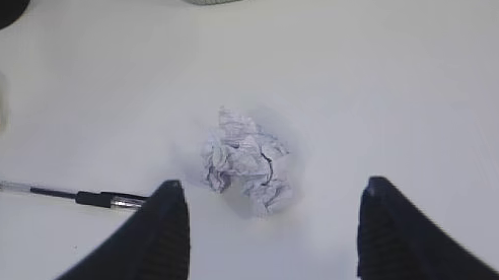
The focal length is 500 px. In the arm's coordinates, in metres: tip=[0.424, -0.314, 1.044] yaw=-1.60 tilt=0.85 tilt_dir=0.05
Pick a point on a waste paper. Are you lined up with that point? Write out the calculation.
Waste paper: at (244, 158)
Going straight down, the gripper lands at: (296, 272)
Gap right in the image ≈ -0.035 m
Gap up in the image ≈ 0.079 m
Image right, in the arm's axes = (cos(yaw), sin(yaw)) = (cos(-1.60), sin(-1.60)) = (-0.029, -1.000)
Image up, in the arm's axes = (-sin(yaw), cos(yaw)) = (1.000, -0.029)
Move = gap right × image right + gap up × image up = -0.035 × (-0.029, -1.000) + 0.079 × (1.000, -0.029) = (0.080, 0.033) m
New position = tip + move = (0.424, -0.314) + (0.080, 0.033) = (0.504, -0.281) m
Length of the move = √(0.080² + 0.033²) = 0.087 m
Lined up (within 0.02 m)? 0.087 ≥ 0.02, so no
